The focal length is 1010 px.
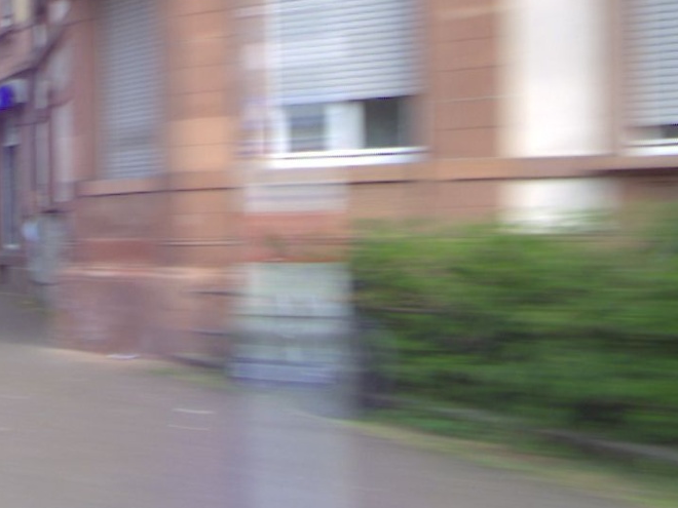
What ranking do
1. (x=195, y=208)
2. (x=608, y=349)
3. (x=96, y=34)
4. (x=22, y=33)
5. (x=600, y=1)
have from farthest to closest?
(x=22, y=33), (x=96, y=34), (x=195, y=208), (x=600, y=1), (x=608, y=349)

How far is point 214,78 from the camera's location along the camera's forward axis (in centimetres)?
935

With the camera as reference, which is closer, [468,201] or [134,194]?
[468,201]

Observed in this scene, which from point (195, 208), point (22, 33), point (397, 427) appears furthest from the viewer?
point (22, 33)

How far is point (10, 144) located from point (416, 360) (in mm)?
16607

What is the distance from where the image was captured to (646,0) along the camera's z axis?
878cm

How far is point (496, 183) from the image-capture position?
873 centimetres

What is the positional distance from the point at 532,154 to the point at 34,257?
10731 mm

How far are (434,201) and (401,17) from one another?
62.9 inches

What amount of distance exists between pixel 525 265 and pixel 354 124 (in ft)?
12.0

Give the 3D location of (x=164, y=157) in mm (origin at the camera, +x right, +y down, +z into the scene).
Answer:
(-1682, -896, 9635)

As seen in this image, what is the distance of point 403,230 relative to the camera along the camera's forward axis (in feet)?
24.8

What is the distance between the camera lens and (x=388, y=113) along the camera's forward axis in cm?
954

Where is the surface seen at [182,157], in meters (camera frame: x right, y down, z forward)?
(-1.47, -0.88, 9.46)

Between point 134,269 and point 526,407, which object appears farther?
point 134,269

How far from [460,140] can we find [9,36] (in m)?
14.6

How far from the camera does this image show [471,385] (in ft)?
21.9

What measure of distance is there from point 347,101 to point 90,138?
2976 millimetres

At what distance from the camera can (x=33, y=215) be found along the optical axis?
16894mm

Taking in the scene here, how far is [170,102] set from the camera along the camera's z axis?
9.56m

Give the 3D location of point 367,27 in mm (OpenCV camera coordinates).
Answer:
(215, -1935, 9182)

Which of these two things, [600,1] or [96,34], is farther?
[96,34]

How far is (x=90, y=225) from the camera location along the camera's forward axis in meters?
10.5
